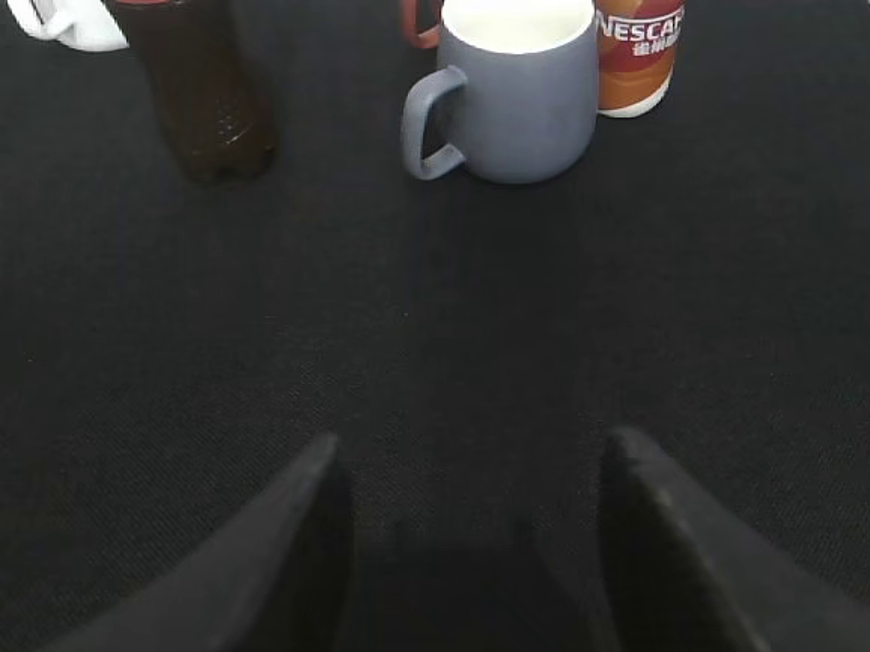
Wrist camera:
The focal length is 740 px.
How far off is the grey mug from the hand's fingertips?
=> The separation between the fingertips and the grey mug measures 26.0 centimeters.
